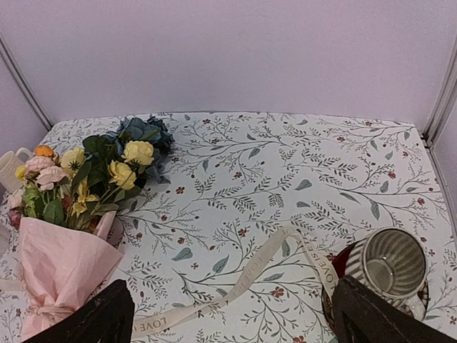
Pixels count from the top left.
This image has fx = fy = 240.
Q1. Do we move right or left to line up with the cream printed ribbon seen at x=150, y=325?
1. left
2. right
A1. 1

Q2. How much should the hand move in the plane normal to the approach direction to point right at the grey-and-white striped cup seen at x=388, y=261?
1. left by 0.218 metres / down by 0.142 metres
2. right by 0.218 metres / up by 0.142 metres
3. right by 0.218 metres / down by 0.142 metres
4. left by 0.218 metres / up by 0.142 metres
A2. 3

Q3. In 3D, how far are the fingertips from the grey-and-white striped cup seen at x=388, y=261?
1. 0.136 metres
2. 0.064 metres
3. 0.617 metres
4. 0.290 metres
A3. 4

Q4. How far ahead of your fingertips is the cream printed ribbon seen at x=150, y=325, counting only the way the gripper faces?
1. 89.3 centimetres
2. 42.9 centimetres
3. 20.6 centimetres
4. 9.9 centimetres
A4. 4

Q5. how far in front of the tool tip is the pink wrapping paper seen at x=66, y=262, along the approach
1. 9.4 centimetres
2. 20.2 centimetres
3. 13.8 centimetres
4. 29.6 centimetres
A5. 3

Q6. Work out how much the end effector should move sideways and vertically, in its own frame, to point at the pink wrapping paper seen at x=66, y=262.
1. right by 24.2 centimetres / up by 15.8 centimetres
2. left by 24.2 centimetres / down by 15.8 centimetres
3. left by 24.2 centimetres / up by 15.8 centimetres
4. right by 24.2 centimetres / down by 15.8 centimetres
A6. 2

